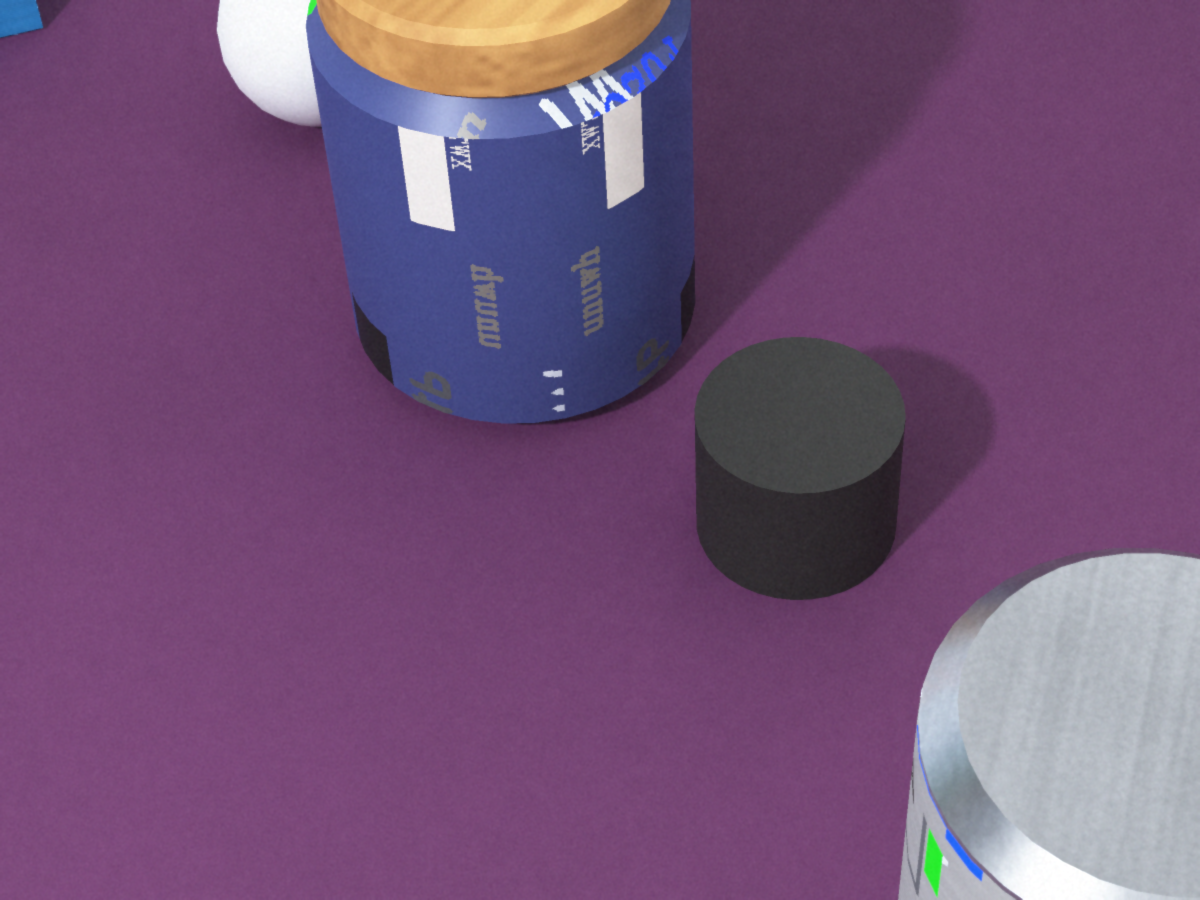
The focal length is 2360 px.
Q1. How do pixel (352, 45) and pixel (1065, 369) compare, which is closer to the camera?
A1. In this photo, of pixel (352, 45) and pixel (1065, 369), the one closer to the camera is pixel (352, 45).

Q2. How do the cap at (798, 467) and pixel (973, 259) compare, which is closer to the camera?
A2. In this photo, of the cap at (798, 467) and pixel (973, 259), the one closer to the camera is the cap at (798, 467).

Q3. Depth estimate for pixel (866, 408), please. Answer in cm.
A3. Relative to the camera, pixel (866, 408) sits at a depth of 42 cm.

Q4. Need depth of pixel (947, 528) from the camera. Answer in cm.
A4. The distance between the lens and pixel (947, 528) is 45 cm.

